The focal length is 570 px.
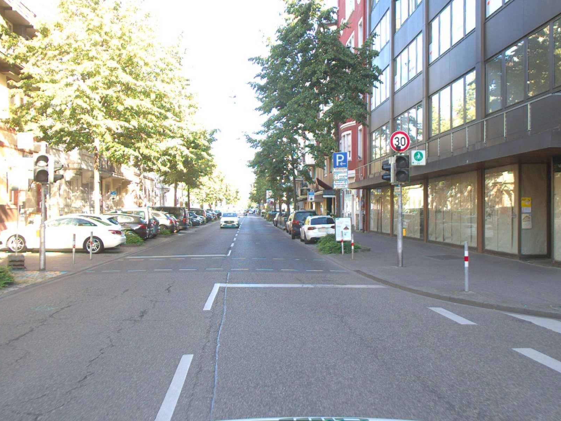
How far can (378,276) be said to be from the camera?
556 inches

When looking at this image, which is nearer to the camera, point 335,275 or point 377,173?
point 335,275

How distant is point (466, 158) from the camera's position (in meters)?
17.2

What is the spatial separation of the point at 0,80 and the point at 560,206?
2504 centimetres

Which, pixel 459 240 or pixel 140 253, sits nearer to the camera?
pixel 459 240

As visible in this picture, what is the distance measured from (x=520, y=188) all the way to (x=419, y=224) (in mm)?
10054

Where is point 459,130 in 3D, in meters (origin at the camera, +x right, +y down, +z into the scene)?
(6.79, -2.90, 21.29)

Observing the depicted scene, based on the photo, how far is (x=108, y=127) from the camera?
971 inches

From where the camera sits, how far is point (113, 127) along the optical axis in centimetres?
2411

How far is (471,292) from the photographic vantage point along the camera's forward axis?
36.3 ft

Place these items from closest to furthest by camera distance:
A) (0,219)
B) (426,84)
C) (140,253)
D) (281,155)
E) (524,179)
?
(524,179) < (140,253) < (426,84) < (0,219) < (281,155)

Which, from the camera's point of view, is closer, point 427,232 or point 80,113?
point 427,232

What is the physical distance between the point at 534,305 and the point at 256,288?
5.44 meters

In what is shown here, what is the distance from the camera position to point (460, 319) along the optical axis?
28.0 ft

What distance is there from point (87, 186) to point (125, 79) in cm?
1971

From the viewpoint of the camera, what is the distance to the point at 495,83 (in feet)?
62.8

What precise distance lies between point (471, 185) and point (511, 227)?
338 centimetres

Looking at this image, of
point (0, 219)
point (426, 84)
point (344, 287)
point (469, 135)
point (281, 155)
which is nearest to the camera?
point (344, 287)

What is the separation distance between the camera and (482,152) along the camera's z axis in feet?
52.1

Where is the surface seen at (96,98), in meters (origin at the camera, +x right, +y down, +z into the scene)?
(-7.65, -4.46, 23.70)

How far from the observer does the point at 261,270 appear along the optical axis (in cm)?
1607

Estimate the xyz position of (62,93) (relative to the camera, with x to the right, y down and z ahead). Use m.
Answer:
(-9.05, -4.65, 23.77)

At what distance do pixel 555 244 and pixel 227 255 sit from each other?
1140cm
